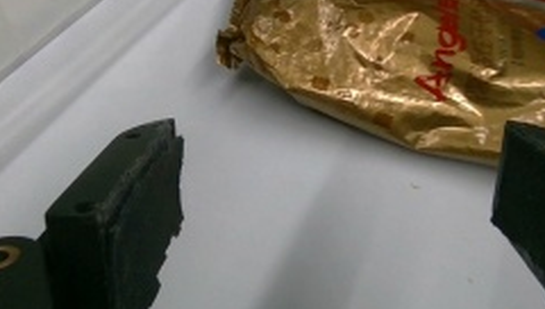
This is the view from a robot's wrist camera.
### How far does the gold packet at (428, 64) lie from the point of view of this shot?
About 17.5 centimetres from the camera.

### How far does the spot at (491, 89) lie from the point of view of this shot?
About 17.4 centimetres from the camera.

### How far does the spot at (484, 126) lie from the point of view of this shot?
About 17.3 centimetres from the camera.

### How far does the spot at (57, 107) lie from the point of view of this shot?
About 18.0 centimetres from the camera.

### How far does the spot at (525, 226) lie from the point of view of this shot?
About 8.9 centimetres from the camera.

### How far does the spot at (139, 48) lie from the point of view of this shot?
About 19.8 centimetres from the camera.

